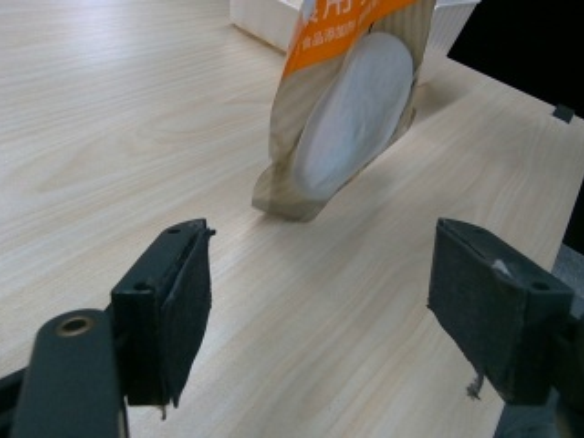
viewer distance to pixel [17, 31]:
33.5 centimeters
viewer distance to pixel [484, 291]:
7.9 centimeters
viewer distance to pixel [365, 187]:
27.9 centimeters
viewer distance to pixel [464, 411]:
17.4 centimeters
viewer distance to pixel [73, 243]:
19.3 centimeters
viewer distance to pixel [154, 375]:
7.0 centimeters
